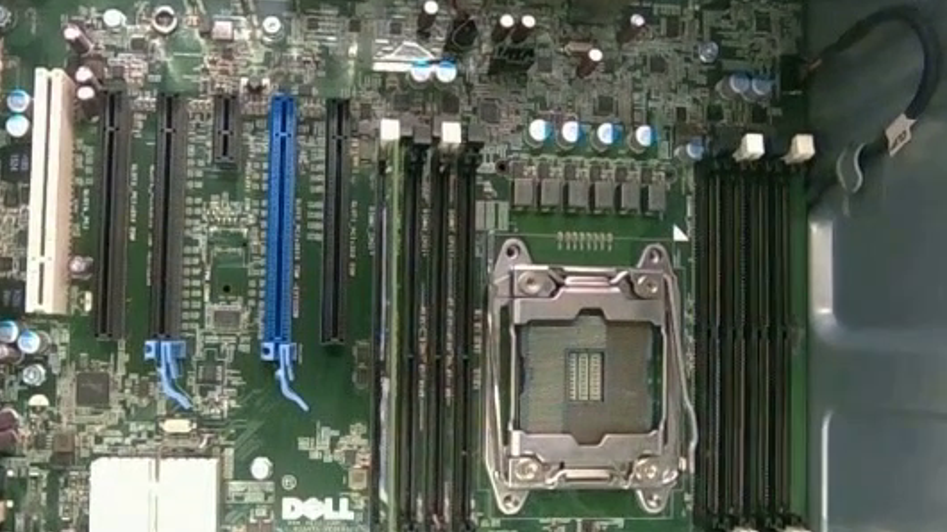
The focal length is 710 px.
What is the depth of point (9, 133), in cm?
25.1
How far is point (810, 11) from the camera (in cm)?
28.0
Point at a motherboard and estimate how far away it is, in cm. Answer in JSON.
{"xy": [345, 286], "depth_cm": 26.3}
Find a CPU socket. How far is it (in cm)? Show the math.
Location: (586, 393)
Edge pixels: (590, 266), (590, 488)
Span in pixels = 488 − 266 = 222 px
Physical span ≈ 8.4 cm
Depth = focal length × physical span / span in pixels = 710 × 8.4 / 222 = 26.9 cm
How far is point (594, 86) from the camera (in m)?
0.275
